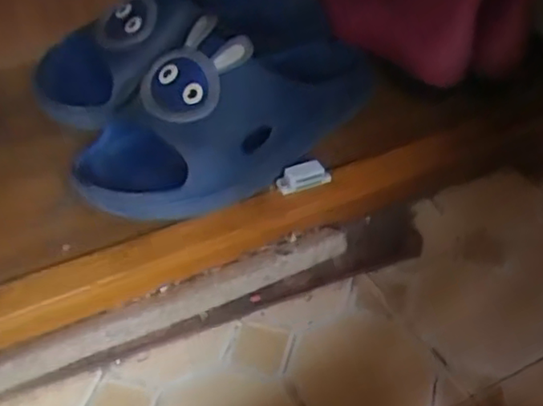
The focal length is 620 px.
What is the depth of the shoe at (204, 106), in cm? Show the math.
Edge pixels: (134, 220), (322, 42)
Physical span across the line of sight: about 19.8 cm
Apparent span = sqrt((322 - 134)^2 + (220 - 42)^2) = 259 px
Distance from the camera = focal length * physical span / apparent span = 620 * 19.8 / 259 = 47.4 cm
